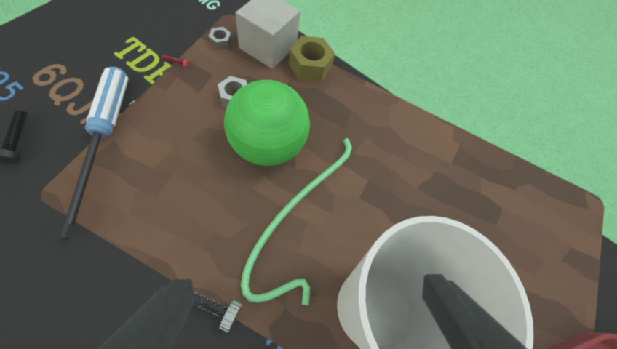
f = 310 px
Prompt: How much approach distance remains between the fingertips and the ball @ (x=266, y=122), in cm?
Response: Something like 14.0 cm.

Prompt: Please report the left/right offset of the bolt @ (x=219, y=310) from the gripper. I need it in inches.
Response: That's 2.3 in to the left.

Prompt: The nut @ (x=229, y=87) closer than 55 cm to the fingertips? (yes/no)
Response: yes

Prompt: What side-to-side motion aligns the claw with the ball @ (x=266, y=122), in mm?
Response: I'd say 27 mm to the left.

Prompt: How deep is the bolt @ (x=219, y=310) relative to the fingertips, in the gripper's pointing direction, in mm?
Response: Approximately 100 mm.

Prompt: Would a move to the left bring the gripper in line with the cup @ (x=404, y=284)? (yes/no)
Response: no

